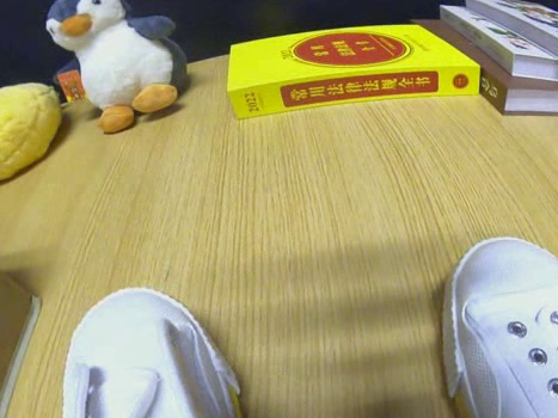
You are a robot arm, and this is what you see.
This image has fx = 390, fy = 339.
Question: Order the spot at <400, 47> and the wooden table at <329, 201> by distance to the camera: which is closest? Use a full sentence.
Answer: Of the spot at <400, 47> and the wooden table at <329, 201>, the lower depth value goes to the wooden table at <329, 201>.

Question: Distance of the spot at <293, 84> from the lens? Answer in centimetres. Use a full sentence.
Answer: The camera is separated from the spot at <293, 84> by 37.8 cm.

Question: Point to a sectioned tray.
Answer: No sectioned tray in view, so I can't say.

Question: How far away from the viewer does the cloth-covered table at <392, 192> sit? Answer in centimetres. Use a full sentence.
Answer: I can't tell, because I don't see any cloth-covered table.

